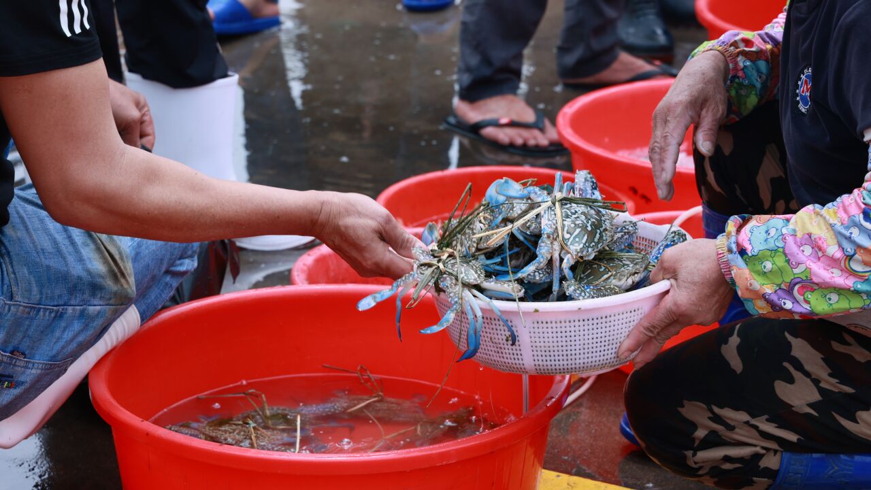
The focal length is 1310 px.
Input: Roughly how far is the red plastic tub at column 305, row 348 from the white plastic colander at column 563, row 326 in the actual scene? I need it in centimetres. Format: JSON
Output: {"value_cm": 47}
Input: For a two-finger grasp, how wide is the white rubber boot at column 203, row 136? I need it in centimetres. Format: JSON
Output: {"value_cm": 13}
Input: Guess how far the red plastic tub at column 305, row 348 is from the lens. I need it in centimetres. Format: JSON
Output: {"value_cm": 173}
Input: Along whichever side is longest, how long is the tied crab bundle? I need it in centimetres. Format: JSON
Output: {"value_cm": 37}
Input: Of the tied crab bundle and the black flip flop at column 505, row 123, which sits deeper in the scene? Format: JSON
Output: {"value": "black flip flop"}
